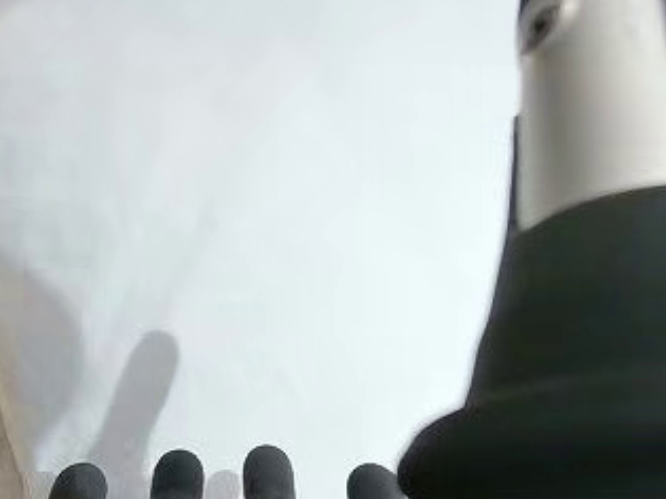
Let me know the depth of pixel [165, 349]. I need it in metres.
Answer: Maybe 0.235 m.
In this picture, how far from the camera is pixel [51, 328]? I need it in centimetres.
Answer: That's 23.6 cm.
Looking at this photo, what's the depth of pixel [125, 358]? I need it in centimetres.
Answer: Around 23.3 cm.
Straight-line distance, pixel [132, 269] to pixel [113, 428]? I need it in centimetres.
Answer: The distance is about 6.3 cm.
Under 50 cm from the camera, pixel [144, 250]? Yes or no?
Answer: Yes
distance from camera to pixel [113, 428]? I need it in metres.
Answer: 0.224 m.
